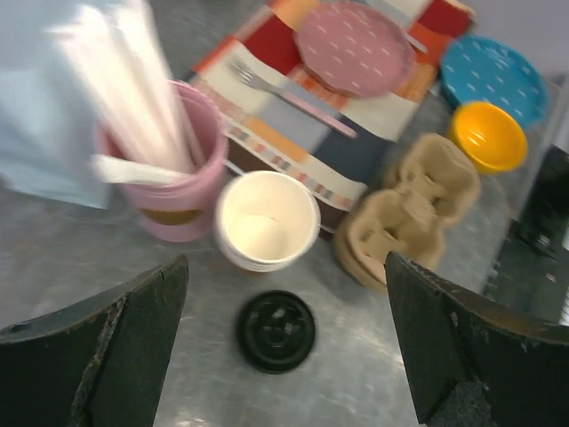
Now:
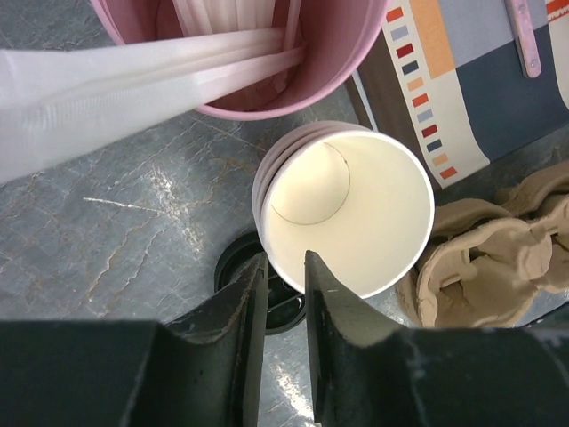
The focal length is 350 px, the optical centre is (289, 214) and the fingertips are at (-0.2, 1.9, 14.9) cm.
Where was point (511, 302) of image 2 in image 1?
[431, 240]
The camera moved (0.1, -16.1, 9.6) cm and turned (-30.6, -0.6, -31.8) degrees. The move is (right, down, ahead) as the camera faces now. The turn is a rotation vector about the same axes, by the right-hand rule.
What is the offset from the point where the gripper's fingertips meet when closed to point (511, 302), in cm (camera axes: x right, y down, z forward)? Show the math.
Match in image 1: (431, 240)
Lens distortion: small
Without the rotation = (431, 240) rotated by (30.6, 0.6, 31.8) degrees = (458, 132)
Shift in y = 132 − 302 = -170 px
Pixels from centre = 132 − 214 = -82 px
Depth = (focal length × move down − pixels from centre × move ahead) / shift = (350 × (-16.1) − (-82) × 9.6) / (-170) = (-5635 − (-787.2)) / (-170) = -4847.8 / (-170) = 28.5 cm
Right of the camera ≈ 18.3 cm
Down from the camera ≈ 7.2 cm
Offset = (right, down, depth) − fingertips = (18.3, 7.2, 28.5) − (-0.2, 1.9, 14.9) = (18.5, 5.3, 13.6) cm
Between the fingers? no
